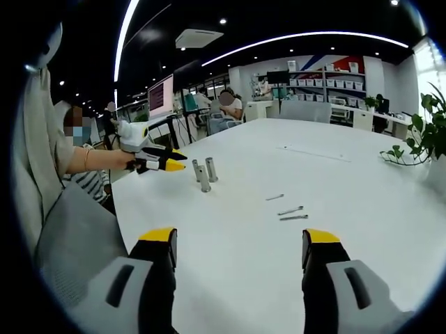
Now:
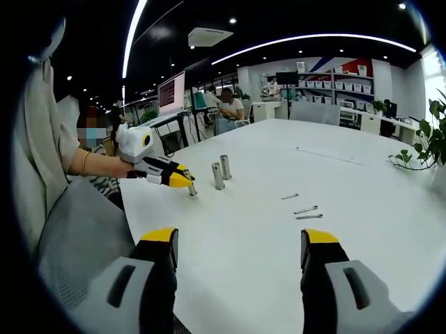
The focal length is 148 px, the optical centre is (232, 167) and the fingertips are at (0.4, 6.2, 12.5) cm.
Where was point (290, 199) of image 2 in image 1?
[275, 199]
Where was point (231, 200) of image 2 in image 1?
[218, 201]
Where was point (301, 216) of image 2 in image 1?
[285, 216]
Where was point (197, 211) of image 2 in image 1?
[187, 212]
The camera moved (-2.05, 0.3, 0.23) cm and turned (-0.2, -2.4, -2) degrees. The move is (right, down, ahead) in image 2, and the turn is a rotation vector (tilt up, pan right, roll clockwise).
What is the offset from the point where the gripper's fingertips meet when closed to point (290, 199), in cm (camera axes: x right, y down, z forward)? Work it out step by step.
Match in image 1: (275, 199)
Lens distortion: small
Corrected for the turn = (275, 199) rotated by (0.2, 2.4, 2) degrees = (281, 200)
Disparity in x = 281 - 290 = -9 px, too small to triangulate
Depth by eye ≈ 28.7 cm
Right of the camera ≈ 11.9 cm
Down from the camera ≈ 6.6 cm
Offset = (right, down, depth) - fingertips = (11.9, 6.6, 28.7) - (0.4, 6.2, 12.5) = (11.5, 0.4, 16.2) cm
Would closing now pinch that exact spot? no
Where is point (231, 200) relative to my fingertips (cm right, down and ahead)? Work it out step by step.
Match in image 1: (218, 201)
Lens distortion: small
Corrected for the turn = (218, 201) rotated by (0.2, 2.4, 2) degrees = (223, 200)
Disparity in x = 223 - 231 = -8 px, too small to triangulate
Depth by eye ≈ 31.5 cm
Right of the camera = (x - centre x) * depth / focal length = (231 - 232) * 31.5 / 148 = -0.2 cm
Down from the camera = (y - centre y) * depth / focal length = (200 - 167) * 31.5 / 148 = 7.0 cm
Offset = (right, down, depth) - fingertips = (-0.2, 7.0, 31.5) - (0.4, 6.2, 12.5) = (-0.6, 0.8, 19.0) cm
Would closing now pinch that exact spot? no
